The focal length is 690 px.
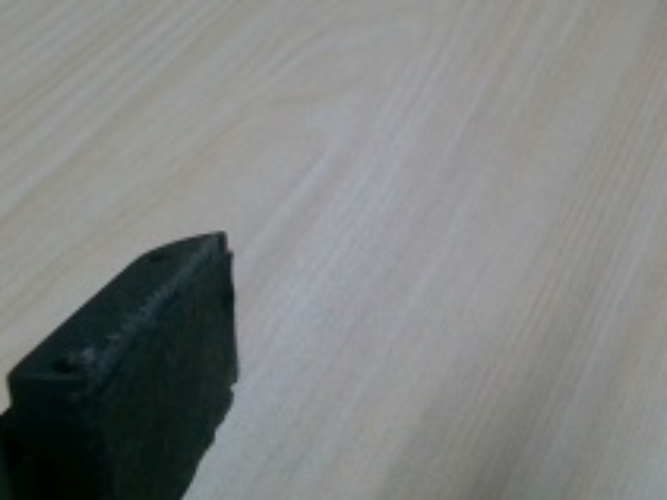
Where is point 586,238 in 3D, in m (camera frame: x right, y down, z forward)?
(0.066, -0.003, 0.173)

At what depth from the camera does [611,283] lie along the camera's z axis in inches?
6.52

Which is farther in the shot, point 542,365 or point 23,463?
point 542,365

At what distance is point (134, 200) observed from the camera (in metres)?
0.191

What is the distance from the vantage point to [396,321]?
0.544 feet

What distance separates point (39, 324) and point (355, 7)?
135 millimetres

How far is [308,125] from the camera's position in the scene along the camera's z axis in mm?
201

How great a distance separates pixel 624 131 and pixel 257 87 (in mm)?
110

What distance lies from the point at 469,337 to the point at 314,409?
40mm

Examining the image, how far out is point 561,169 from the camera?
18.6 centimetres

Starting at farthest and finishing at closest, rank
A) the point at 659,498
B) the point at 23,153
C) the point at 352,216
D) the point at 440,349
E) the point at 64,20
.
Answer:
the point at 64,20
the point at 23,153
the point at 352,216
the point at 440,349
the point at 659,498

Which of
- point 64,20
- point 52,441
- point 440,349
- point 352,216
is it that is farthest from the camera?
point 64,20

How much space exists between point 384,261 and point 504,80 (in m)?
0.074

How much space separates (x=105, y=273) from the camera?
0.180 metres

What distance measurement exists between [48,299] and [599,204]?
0.464 ft

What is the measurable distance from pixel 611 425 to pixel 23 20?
0.215m

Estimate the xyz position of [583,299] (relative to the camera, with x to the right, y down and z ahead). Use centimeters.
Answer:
(6.2, 1.2, 16.4)

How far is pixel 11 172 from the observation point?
0.656ft

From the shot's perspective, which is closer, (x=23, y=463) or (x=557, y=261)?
(x=23, y=463)

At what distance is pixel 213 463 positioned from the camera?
0.499 feet

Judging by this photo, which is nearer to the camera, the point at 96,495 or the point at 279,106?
the point at 96,495

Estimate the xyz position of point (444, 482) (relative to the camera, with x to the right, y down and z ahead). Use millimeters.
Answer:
(24, 49, 145)

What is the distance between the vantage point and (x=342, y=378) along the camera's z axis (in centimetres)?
15.9
